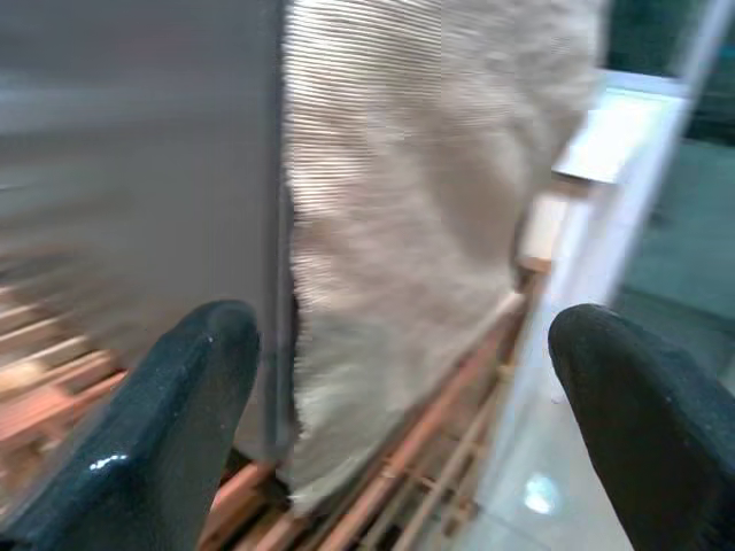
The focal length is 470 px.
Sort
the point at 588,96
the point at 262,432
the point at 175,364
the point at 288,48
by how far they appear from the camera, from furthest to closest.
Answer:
the point at 588,96 → the point at 262,432 → the point at 288,48 → the point at 175,364

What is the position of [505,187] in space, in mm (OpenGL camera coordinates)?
(99, 64, -346)

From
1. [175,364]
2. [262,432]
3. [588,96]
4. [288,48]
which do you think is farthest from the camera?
[588,96]

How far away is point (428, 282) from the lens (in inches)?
11.85

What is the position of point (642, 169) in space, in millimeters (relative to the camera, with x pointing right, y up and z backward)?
(586, 227, -1006)

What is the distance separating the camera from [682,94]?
3.149 ft

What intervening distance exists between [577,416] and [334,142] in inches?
5.44

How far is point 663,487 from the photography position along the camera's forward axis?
65mm

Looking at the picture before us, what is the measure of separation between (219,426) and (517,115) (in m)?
0.28

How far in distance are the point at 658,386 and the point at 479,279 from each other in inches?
13.27

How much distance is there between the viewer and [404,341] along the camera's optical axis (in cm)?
30.3

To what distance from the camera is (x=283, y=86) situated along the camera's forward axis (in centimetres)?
18.8

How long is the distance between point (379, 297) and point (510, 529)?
0.91m

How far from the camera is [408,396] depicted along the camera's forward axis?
0.35 meters

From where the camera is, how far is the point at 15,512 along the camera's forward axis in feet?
0.17

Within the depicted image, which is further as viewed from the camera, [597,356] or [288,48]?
[288,48]

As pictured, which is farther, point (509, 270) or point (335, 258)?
point (509, 270)

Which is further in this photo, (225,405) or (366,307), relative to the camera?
(366,307)

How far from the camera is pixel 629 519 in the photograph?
2.94 inches

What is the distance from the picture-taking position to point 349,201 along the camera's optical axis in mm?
202

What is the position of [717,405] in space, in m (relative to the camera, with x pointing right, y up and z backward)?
(0.046, -0.018, -0.062)

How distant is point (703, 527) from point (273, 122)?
0.19 meters
